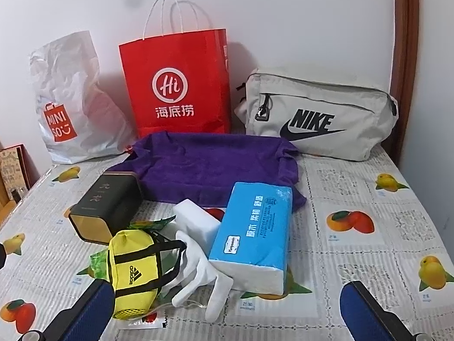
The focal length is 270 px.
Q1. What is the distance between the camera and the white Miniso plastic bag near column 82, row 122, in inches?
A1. 20.8 inches

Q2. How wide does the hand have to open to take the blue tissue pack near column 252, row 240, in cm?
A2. 8.7 centimeters

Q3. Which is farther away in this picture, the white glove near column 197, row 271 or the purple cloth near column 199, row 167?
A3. the purple cloth

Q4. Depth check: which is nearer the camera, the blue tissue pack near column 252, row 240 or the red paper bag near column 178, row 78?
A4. the blue tissue pack

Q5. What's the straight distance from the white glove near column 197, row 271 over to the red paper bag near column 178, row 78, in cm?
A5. 43.7 centimeters

